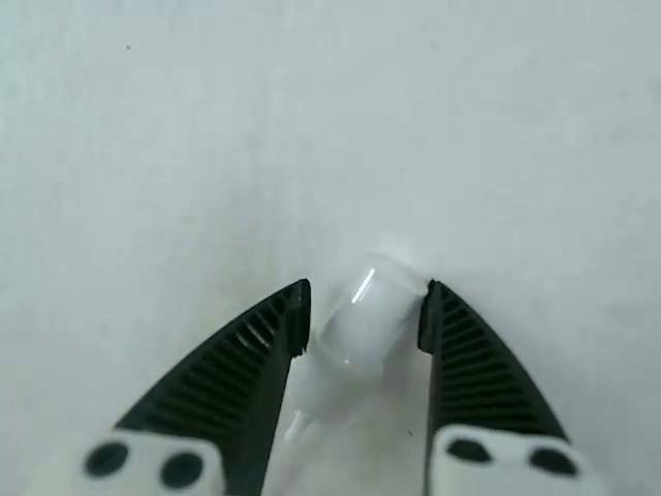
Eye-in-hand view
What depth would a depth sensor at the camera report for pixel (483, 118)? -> ~13.0 cm
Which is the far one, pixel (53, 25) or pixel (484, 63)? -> pixel (53, 25)
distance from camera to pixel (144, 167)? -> ~15.5 cm
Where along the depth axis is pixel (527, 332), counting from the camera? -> ~14.0 cm
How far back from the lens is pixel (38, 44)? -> ~15.2 cm
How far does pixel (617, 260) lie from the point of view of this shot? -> ~13.1 cm
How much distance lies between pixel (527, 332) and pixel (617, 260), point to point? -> ~3.2 cm
